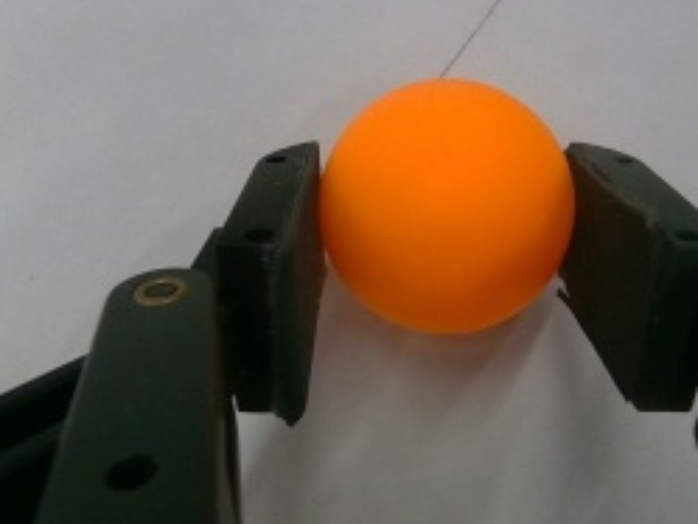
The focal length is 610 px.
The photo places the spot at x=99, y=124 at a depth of 4.8 inches.
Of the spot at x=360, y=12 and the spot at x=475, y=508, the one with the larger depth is the spot at x=360, y=12.
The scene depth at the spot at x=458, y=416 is 4.2 inches.
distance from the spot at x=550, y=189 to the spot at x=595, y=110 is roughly 1.8 inches
